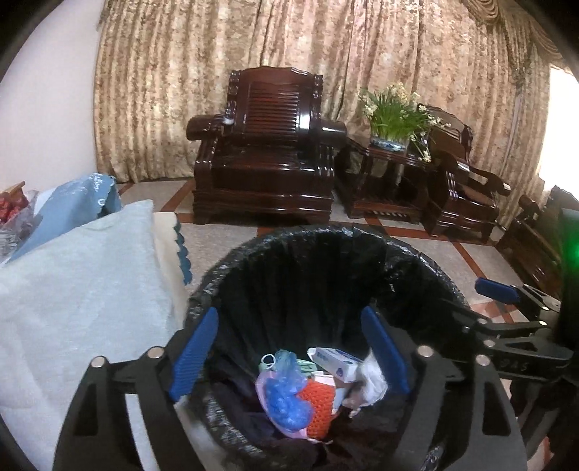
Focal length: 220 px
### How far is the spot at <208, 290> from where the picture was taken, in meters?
Roughly 0.216 m

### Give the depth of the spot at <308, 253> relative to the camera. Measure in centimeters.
Roughly 32.4 cm

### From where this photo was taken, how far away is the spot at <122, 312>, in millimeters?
Roughly 195 mm

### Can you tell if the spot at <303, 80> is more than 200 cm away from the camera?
No

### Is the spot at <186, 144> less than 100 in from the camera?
Yes

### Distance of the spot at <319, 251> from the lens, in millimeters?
Roughly 327 mm

